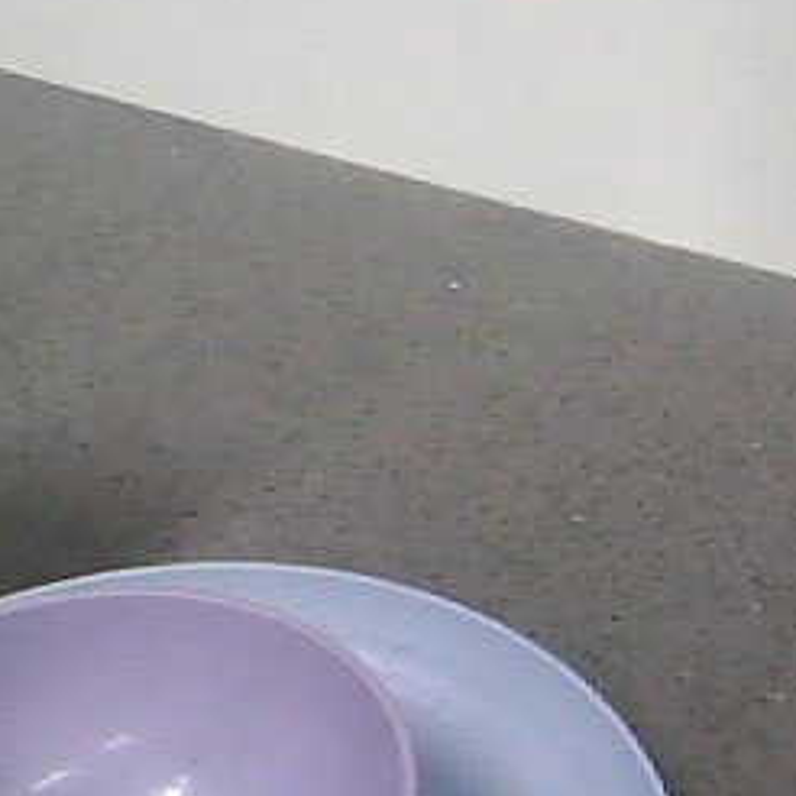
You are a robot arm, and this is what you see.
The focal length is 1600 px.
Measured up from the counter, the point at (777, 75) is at 0.08 m.
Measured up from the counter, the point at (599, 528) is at 0.00 m.
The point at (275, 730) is 0.04 m above the counter.
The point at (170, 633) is 0.05 m above the counter.
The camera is 0.30 m above the counter.
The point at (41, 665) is 0.05 m above the counter.
